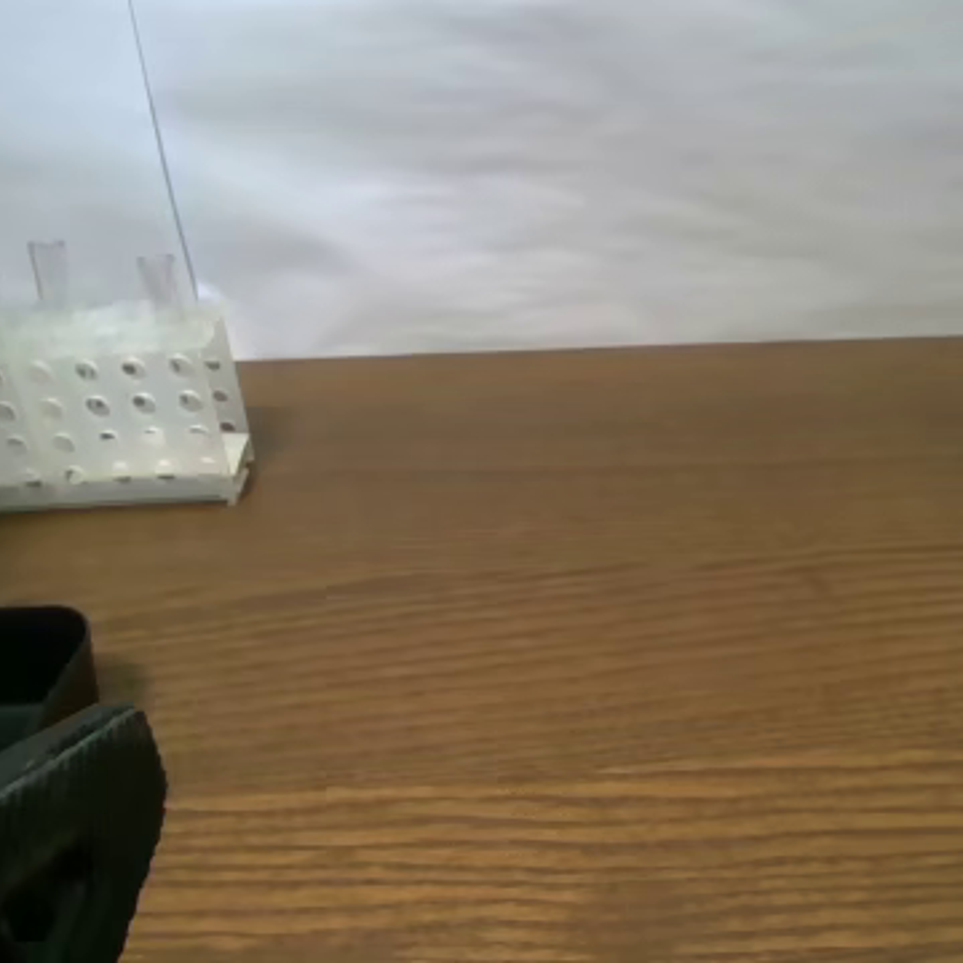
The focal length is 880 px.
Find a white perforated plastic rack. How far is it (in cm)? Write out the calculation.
Pixel: (52, 405)
Endpoints: (24, 313), (37, 510)
Size in the image = sqrt((37 - 24)^2 + (510 - 313)^2) = 197 px
Physical size: about 10.0 cm
Depth = focal length * physical size / size in the image = 880 * 10.0 / 197 = 44.7 cm
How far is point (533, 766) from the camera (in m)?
0.31
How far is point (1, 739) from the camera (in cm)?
31.6
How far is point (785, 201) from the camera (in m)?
0.58
